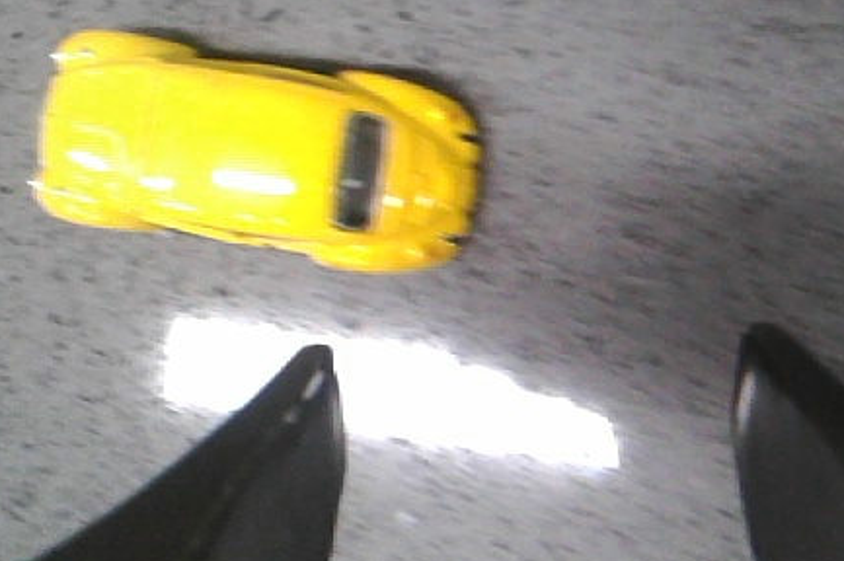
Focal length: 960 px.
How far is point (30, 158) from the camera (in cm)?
25.6
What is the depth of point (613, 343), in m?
0.236
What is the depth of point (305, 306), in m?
0.247
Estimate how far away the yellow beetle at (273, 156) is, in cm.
22.7
